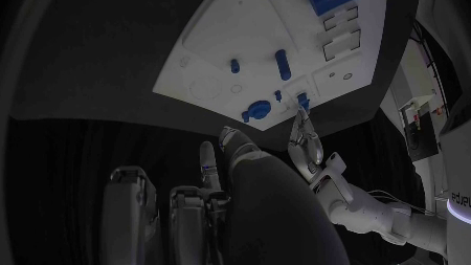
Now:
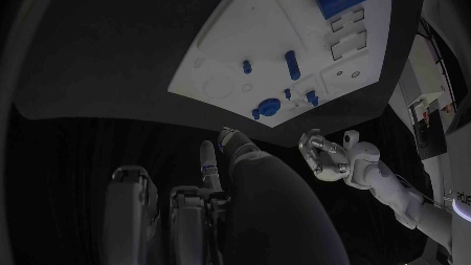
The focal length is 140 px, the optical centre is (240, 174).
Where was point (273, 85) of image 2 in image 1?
[263, 86]
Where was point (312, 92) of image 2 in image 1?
[303, 94]
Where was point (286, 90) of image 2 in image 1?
[276, 92]
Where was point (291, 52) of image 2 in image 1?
[282, 51]
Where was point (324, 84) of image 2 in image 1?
[316, 86]
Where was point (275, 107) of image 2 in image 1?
[266, 109]
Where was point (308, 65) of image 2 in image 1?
[299, 65]
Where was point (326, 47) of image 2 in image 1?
[318, 47]
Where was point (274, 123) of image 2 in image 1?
[265, 126]
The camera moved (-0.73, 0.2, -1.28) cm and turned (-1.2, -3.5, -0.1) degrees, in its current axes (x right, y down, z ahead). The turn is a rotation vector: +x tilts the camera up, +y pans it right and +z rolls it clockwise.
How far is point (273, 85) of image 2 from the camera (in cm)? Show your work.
In image 1: (263, 86)
Lens distortion: too large to triangulate
Depth ≈ 28.4 cm
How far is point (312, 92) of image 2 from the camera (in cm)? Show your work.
In image 1: (303, 94)
Lens distortion: too large to triangulate
Depth ≈ 30.1 cm
